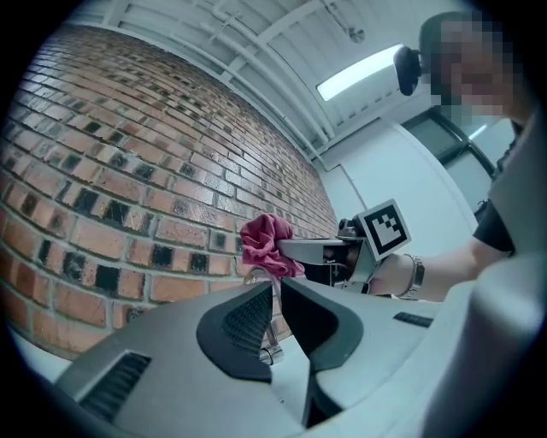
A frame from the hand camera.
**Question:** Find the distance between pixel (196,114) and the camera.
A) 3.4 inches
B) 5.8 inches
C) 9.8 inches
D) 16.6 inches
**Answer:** D

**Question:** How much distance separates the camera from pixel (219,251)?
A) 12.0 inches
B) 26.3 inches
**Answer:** A

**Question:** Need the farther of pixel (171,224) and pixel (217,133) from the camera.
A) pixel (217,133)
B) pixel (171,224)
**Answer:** A

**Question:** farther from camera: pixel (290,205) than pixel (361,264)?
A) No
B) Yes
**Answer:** B

